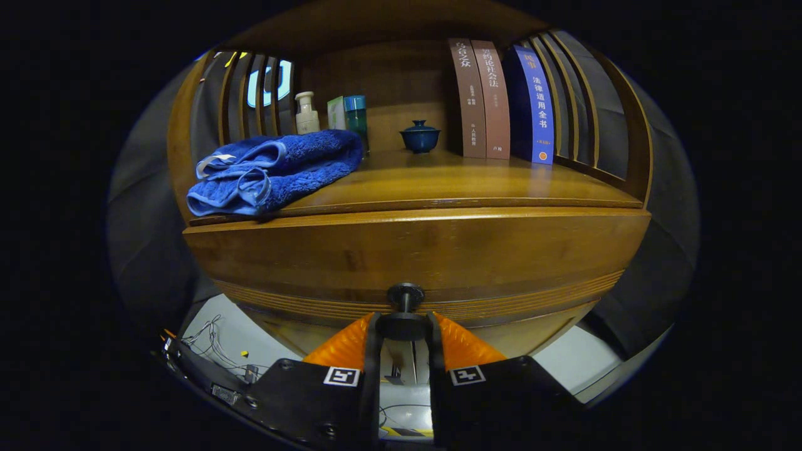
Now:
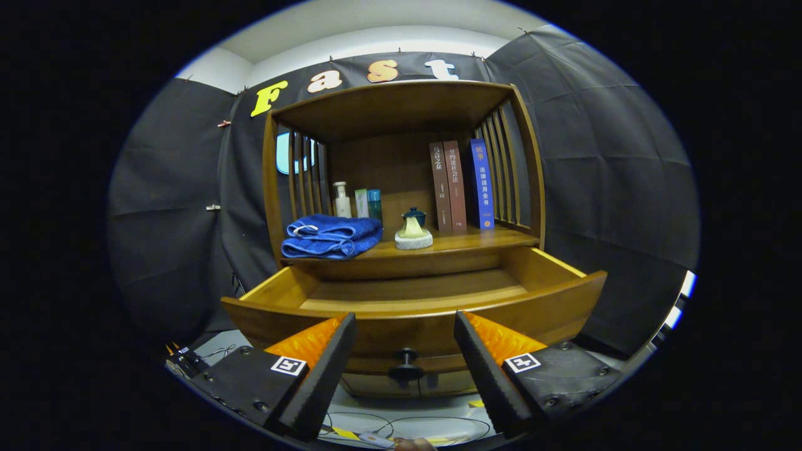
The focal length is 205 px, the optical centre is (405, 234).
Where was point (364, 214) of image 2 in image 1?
[339, 133]
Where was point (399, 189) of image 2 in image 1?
[397, 101]
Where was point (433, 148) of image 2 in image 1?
[456, 43]
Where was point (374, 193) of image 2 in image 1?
[355, 100]
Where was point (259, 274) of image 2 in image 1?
hidden
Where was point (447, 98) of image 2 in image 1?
out of view
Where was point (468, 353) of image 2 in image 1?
on the gripper
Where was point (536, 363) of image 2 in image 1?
on the gripper
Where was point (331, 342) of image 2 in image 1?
on the gripper
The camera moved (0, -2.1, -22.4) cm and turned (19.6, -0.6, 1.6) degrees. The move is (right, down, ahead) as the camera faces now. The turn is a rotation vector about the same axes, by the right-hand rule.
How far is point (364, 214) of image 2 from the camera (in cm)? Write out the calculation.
In image 1: (339, 133)
Lens distortion: too large to triangulate
Estimated depth ~ 58.5 cm
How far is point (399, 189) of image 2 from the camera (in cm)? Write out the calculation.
In image 1: (397, 101)
Lens distortion: too large to triangulate
Estimated depth ~ 66.9 cm
